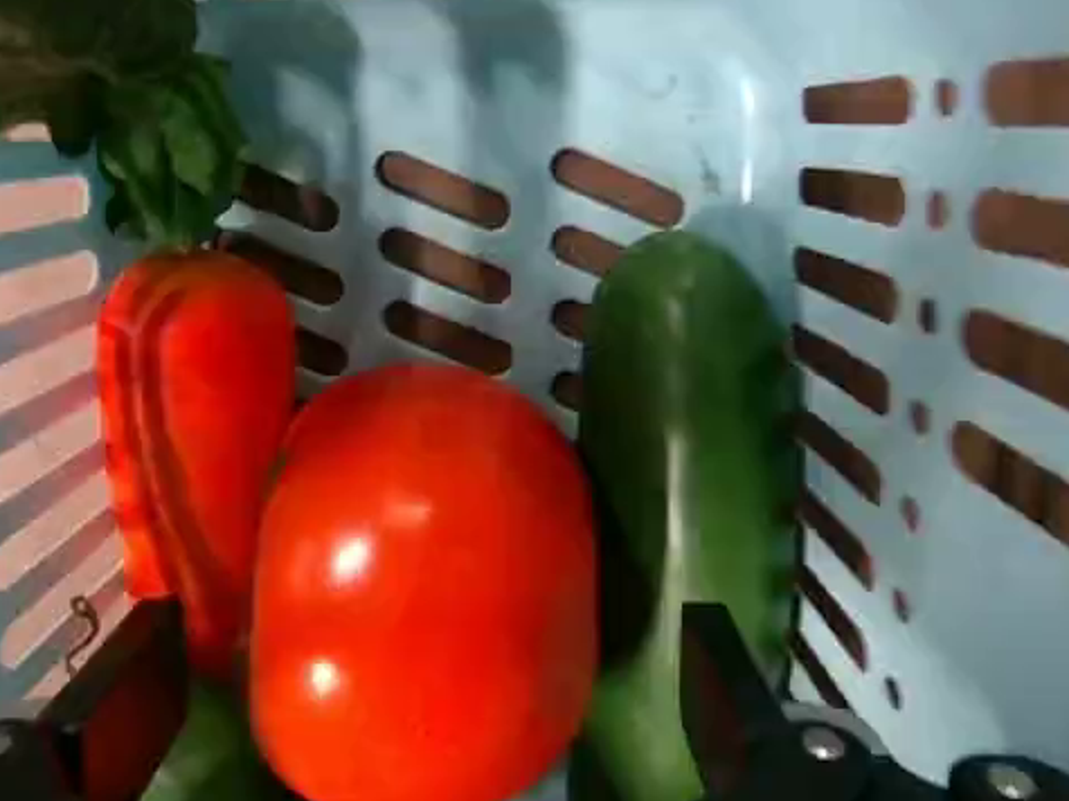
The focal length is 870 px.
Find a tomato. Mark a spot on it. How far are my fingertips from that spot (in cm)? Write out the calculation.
Where the fingertips would meet: at (438, 612), depth ≈ 15.6 cm
Tomato: at (421, 642), depth ≈ 14.5 cm
Ahead = object depth − fingertip depth = 14.5 − 15.6 = -1.1 cm
Right of the fingertips ≈ -0.2 cm
Down from the fingertips ≈ 0.1 cm
Straight-line distance = √(ahead² + right² + down²) = √((-1.1)² + (-0.2)² + 0.1²) = 1.1 cm
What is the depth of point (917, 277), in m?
0.13
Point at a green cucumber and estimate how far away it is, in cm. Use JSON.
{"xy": [692, 383], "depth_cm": 17.6}
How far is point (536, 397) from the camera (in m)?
0.21
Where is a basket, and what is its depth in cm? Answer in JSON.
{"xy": [851, 21], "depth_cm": 13.0}
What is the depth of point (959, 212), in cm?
11.3
